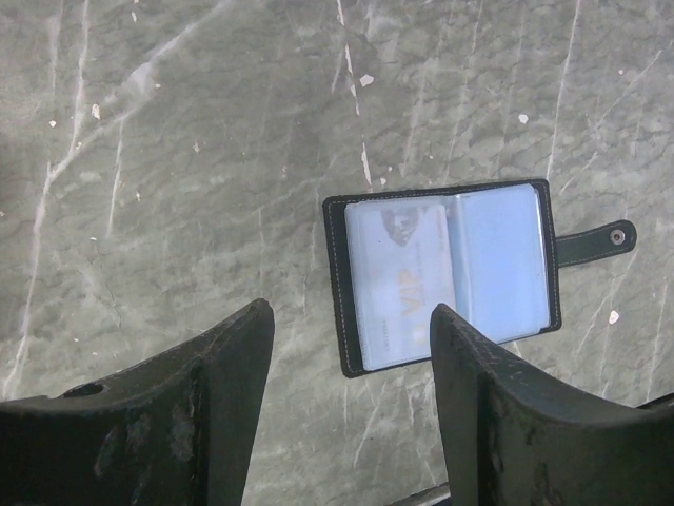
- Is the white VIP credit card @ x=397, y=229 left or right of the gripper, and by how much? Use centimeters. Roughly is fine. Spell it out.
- two centimetres right
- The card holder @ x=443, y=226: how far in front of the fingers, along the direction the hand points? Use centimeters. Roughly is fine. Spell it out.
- eleven centimetres
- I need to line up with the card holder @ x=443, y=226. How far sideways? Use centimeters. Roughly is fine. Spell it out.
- five centimetres right
